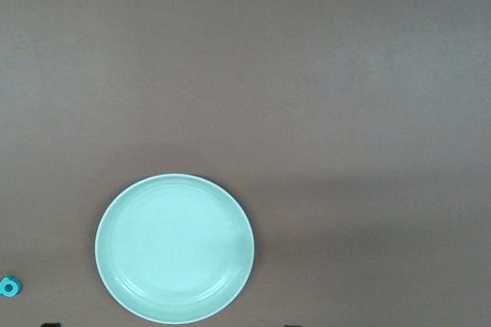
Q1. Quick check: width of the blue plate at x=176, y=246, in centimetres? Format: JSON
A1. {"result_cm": 20.1}

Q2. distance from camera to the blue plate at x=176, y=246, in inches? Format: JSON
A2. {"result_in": 19.5}

